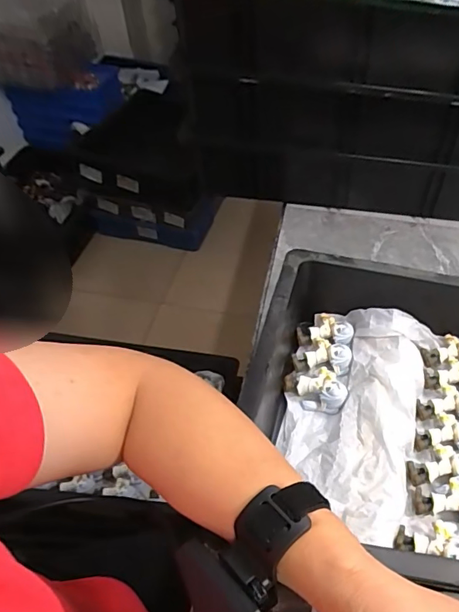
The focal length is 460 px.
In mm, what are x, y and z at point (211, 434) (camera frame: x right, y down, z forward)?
(-9, 80, 278)

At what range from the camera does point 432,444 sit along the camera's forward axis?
381 mm

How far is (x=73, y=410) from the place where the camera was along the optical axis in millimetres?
278

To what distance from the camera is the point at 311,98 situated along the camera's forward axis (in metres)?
0.626

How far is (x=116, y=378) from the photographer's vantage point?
30.2 cm

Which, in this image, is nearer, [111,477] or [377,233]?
[377,233]

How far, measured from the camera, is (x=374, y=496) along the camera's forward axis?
0.344 metres

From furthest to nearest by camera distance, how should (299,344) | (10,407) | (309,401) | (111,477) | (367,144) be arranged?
(111,477) → (367,144) → (299,344) → (309,401) → (10,407)

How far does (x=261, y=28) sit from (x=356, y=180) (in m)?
0.231

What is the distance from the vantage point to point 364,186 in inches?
27.02

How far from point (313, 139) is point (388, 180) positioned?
11.6cm

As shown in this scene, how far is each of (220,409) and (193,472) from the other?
1.73 inches

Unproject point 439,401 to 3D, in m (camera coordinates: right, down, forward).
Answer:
(0.203, 0.093, 0.408)

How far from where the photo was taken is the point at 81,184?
2.557 metres

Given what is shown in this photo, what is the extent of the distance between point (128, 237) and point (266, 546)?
2.491 meters

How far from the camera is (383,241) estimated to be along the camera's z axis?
0.655 meters

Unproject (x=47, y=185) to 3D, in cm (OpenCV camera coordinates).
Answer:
(-86.1, -55.0, 268.7)

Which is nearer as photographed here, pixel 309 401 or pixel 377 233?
pixel 309 401

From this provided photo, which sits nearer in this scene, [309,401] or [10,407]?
[10,407]

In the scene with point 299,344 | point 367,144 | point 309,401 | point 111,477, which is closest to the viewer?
point 309,401

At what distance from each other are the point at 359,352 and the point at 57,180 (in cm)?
241.6

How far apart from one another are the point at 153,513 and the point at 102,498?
0.085 metres

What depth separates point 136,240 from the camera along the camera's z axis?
2.614 m
